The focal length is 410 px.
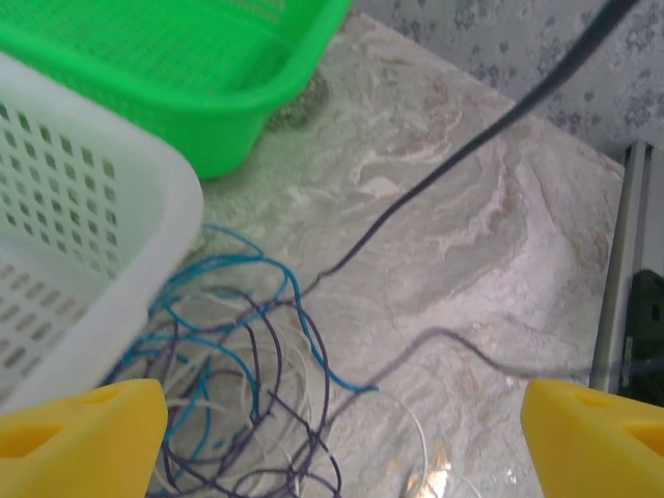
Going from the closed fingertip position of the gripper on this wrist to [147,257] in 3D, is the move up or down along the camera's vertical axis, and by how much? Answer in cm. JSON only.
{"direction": "up", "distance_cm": 3.2}

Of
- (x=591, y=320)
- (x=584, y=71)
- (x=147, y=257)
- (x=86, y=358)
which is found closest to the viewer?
(x=86, y=358)

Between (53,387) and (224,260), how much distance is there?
15.2cm

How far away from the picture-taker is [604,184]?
0.41 meters

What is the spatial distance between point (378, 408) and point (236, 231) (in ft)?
0.47

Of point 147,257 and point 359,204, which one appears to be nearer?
point 147,257

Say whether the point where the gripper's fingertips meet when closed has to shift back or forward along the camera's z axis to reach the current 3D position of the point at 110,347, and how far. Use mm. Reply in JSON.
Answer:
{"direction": "forward", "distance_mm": 28}

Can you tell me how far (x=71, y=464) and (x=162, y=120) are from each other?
0.18 meters

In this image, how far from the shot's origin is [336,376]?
0.24m

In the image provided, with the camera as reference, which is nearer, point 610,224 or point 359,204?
point 359,204

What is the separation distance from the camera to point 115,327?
4.87 inches

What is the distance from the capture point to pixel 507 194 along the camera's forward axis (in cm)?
36.5

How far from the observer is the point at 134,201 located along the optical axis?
0.548ft

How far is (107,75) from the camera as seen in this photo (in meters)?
0.19

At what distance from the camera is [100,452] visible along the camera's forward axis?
71 millimetres

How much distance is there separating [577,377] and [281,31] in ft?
1.26

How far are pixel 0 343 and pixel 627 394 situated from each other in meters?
0.38

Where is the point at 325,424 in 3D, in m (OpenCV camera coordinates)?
(-0.006, 0.097, 0.224)

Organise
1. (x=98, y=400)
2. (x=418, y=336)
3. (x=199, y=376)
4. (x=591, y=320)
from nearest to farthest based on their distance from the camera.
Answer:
1. (x=98, y=400)
2. (x=199, y=376)
3. (x=418, y=336)
4. (x=591, y=320)

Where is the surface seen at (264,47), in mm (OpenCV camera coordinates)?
(-68, -189, 378)

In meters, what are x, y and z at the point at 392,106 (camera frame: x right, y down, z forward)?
(0.053, -0.138, 0.390)

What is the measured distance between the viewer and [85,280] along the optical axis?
8.65 inches

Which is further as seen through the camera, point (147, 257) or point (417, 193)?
point (417, 193)

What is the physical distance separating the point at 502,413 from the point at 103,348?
0.23 meters

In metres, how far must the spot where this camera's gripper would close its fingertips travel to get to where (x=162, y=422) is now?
0.04

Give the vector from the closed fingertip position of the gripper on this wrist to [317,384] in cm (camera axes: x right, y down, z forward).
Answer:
(-1.2, 4.3, 14.1)

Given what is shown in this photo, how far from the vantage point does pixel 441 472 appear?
22.6 cm
